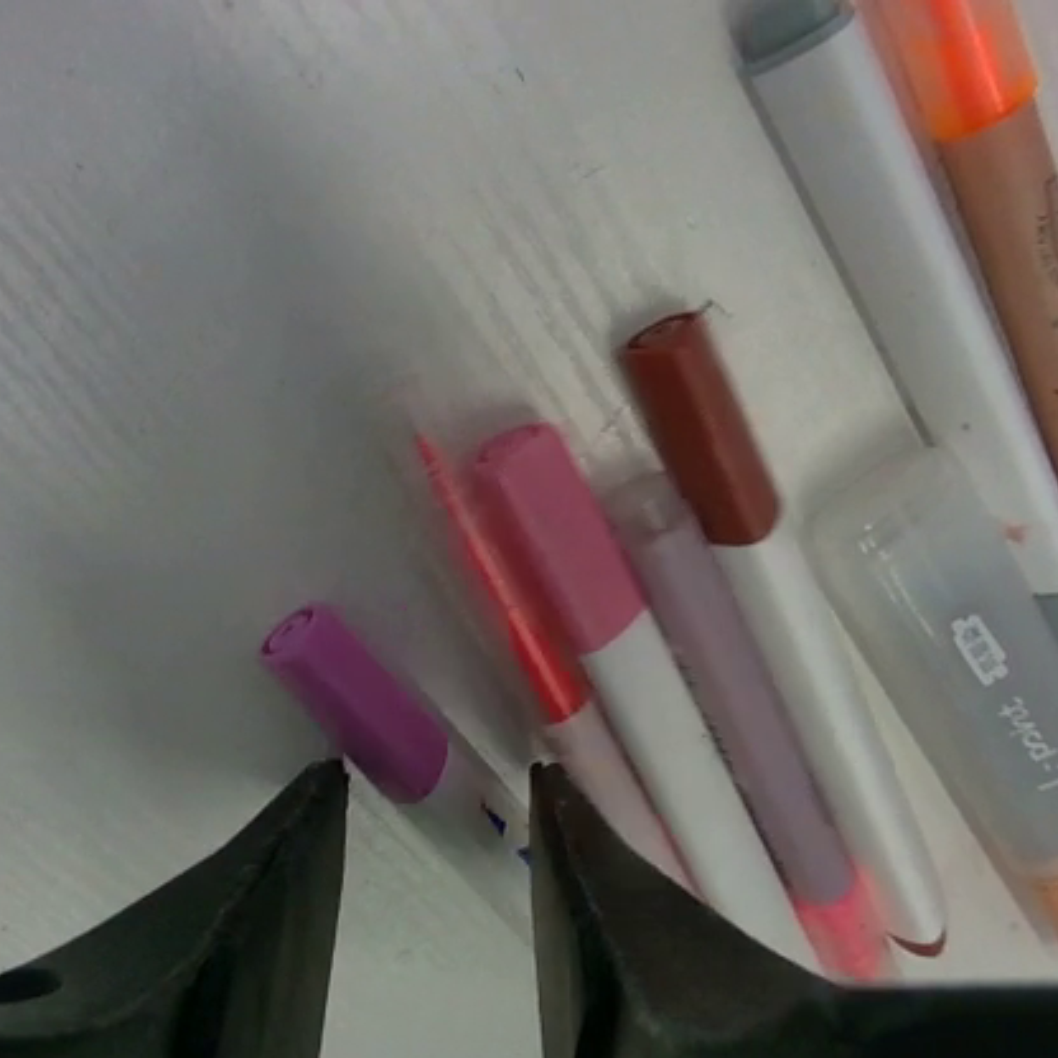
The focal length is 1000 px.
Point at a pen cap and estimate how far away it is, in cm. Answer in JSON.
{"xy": [367, 710], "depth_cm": 13.6}
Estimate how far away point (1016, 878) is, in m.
0.180
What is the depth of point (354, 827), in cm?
15.5
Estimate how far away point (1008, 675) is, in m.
0.147
